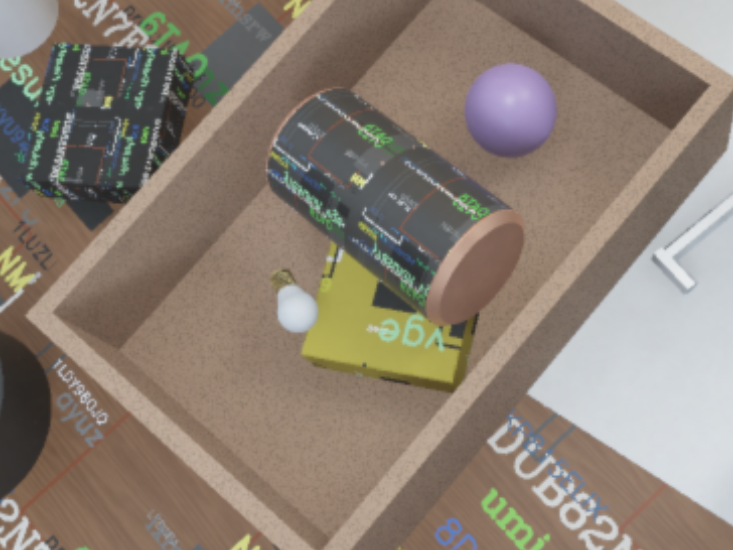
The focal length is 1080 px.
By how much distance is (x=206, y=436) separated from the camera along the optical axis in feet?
1.809

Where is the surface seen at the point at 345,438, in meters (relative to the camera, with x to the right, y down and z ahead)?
(-0.011, 0.085, 0.561)

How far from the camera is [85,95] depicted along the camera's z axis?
0.637 meters

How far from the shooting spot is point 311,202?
20.82 inches

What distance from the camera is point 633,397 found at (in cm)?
53.5

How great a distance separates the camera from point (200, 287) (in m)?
0.608

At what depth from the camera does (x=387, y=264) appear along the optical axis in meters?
0.503

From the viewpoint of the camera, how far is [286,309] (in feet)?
1.773

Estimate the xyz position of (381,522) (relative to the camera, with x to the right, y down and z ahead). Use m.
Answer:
(0.007, 0.111, 0.482)

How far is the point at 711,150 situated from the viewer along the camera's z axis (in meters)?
0.538

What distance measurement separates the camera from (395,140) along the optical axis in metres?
0.520

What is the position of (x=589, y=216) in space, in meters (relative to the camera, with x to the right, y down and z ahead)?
(0.118, -0.031, 0.568)
